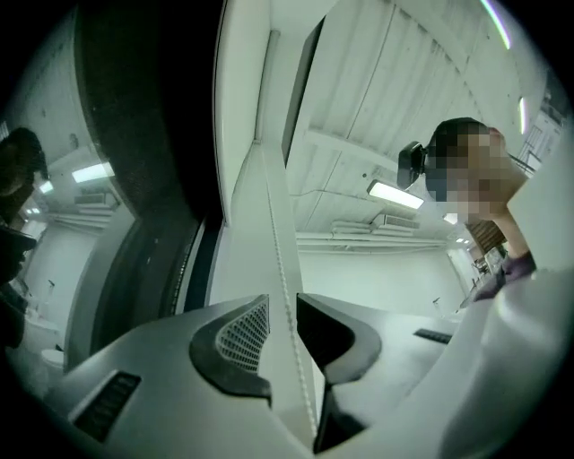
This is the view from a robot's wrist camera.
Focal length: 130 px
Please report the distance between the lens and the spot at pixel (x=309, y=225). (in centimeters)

251.2 cm

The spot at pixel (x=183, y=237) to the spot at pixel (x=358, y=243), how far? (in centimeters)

266.9 cm

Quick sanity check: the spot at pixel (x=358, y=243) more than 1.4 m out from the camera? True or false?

True

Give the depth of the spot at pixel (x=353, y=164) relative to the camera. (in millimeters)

1620 mm

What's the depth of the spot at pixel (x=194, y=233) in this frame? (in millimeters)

290 mm

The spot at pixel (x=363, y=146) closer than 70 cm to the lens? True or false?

False

